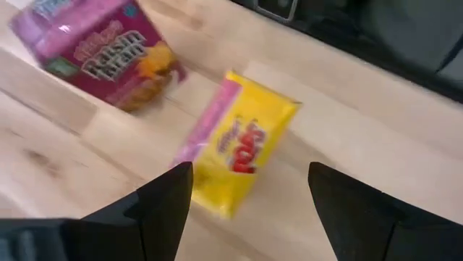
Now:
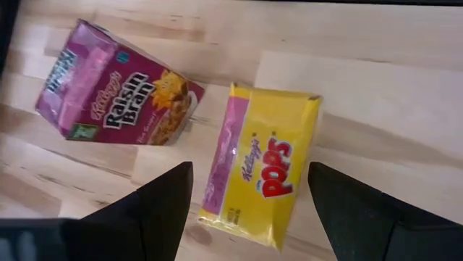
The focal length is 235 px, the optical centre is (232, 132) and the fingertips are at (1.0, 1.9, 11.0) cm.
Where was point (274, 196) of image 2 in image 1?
[239, 172]
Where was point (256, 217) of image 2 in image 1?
[218, 188]
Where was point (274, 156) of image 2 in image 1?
[250, 139]
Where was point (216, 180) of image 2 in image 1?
[192, 147]
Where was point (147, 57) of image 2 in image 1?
[150, 21]
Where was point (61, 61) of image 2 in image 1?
out of view
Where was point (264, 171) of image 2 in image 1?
[237, 148]
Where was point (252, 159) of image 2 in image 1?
[229, 135]
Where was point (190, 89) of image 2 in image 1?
[175, 69]
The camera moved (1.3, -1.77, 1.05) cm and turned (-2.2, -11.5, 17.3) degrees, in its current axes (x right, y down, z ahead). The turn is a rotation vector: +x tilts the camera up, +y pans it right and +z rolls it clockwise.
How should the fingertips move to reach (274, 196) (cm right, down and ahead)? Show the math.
In image 1: (239, 172)
Lens distortion: small
With the camera's turn undone = (239, 172) rotated by (2.2, 11.5, -17.3) degrees = (297, 153)
Parallax in y = 153 - 196 = -43 px
Pixels from centre = 153 - 132 = 21 px
Depth = (focal length × move down - pixels from centre × move ahead) / parallax = (235 × (-1.77) - 21 × 1.05) / (-43) = (-415.95 - 22.05) / (-43) = -438 / (-43) = 10.2 cm
Right of the camera = (x - centre x) × depth / focal length = (274 - 232) × 10.2 / 235 = 1.8 cm
Down from the camera = (y - centre y) × depth / focal length = (196 - 132) × 10.2 / 235 = 2.8 cm
From the fingertips = (right, down, depth) - fingertips = (1.8, 2.8, 10.2) - (1.0, 1.9, 11.0) = (0.8, 0.9, -0.8) cm
Would the fingertips close on that exact spot? yes
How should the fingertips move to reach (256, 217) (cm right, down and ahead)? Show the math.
In image 1: (218, 188)
Lens distortion: small
With the camera's turn undone = (218, 188) rotated by (2.2, 11.5, -17.3) degrees = (281, 174)
Parallax in y = 174 - 217 = -43 px
Pixels from centre = 174 - 132 = 42 px
Depth = (focal length × move down - pixels from centre × move ahead) / parallax = (235 × (-1.77) - 42 × 1.05) / (-43) = (-415.95 - 44.1) / (-43) = -460.05 / (-43) = 10.7 cm
Right of the camera = (x - centre x) × depth / focal length = (256 - 232) × 10.7 / 235 = 1.1 cm
Down from the camera = (y - centre y) × depth / focal length = (217 - 132) × 10.7 / 235 = 3.9 cm
From the fingertips = (right, down, depth) - fingertips = (1.1, 3.9, 10.7) - (1.0, 1.9, 11.0) = (0.1, 2.0, -0.3) cm
Would the fingertips close on that exact spot? maybe
